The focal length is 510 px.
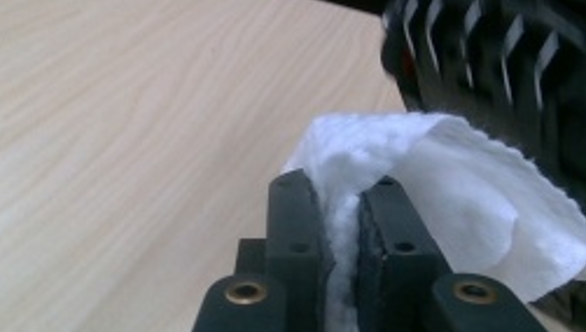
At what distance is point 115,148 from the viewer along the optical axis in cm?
29.2

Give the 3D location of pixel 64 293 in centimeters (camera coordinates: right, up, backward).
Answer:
(-9.9, -5.5, -21.6)

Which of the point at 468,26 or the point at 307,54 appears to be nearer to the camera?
the point at 468,26

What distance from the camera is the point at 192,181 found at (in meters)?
0.279

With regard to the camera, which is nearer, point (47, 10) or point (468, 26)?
point (468, 26)

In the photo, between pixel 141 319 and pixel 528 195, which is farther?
pixel 141 319

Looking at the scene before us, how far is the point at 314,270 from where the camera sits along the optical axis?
7.7cm

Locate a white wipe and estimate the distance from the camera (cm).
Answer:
[440,190], 10.4 cm

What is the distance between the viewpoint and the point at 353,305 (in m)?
0.090

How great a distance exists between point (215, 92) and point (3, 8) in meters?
0.203

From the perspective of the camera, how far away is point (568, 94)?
10.6 cm

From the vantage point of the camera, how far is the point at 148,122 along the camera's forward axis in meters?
0.314

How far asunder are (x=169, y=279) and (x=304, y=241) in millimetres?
164

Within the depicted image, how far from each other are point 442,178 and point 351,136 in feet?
0.067

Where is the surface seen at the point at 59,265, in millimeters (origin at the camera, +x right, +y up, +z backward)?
(-106, -45, -227)

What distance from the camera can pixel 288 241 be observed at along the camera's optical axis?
80mm

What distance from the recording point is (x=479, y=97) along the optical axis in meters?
0.107

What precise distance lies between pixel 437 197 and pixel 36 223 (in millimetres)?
209
